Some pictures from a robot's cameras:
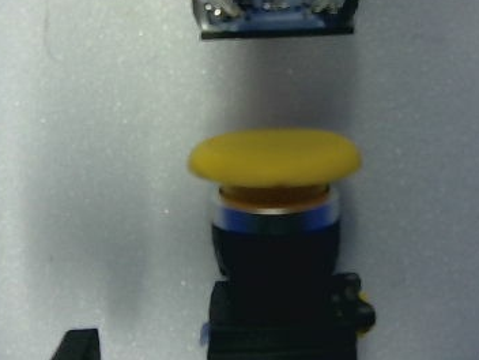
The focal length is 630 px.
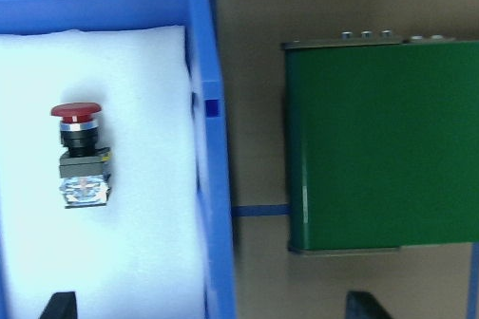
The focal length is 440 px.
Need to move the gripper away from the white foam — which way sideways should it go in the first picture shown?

left

